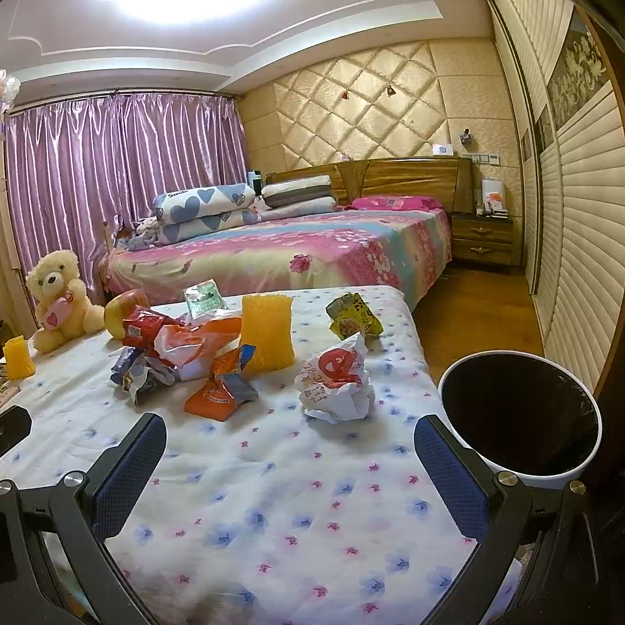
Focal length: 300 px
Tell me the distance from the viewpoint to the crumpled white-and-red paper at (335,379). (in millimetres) 228
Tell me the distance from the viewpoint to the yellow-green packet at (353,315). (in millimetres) 327
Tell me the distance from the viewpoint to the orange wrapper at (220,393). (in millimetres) 269
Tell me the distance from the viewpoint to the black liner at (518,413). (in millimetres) 288
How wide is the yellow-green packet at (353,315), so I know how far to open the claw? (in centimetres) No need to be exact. 5
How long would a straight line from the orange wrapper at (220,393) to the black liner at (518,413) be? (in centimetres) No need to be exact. 36
